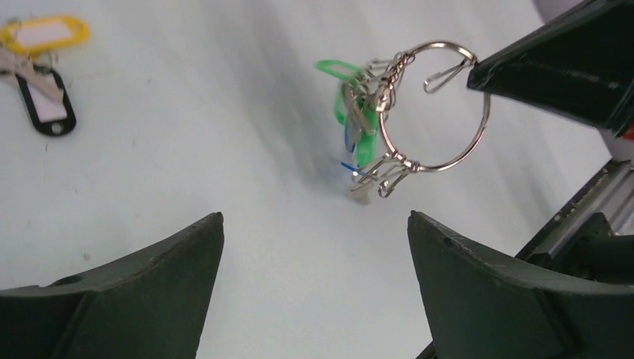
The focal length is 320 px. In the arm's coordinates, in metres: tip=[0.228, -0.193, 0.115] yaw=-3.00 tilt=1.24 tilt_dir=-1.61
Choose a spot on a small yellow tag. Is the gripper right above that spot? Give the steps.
Small yellow tag: at (36, 35)
Spot straight below the gripper: (251, 246)
Gap right in the picture ≈ -0.152 m
Gap up in the picture ≈ 0.126 m
Picture right, in the arm's axes = (cos(yaw), sin(yaw)) = (cos(-3.00), sin(-3.00)) = (-0.990, -0.141)
Picture up, in the arm's axes = (-sin(yaw), cos(yaw)) = (0.141, -0.990)
Move = gap right × picture right + gap up × picture up = -0.152 × (-0.990, -0.141) + 0.126 × (0.141, -0.990) = (0.168, -0.103) m
Goal = tip + move = (0.228, -0.193) + (0.168, -0.103) = (0.396, -0.296) m
Length of the move = √(0.168² + (-0.103)²) = 0.197 m
Lined up (within 0.02 m)? 0.197 ≥ 0.02, so no
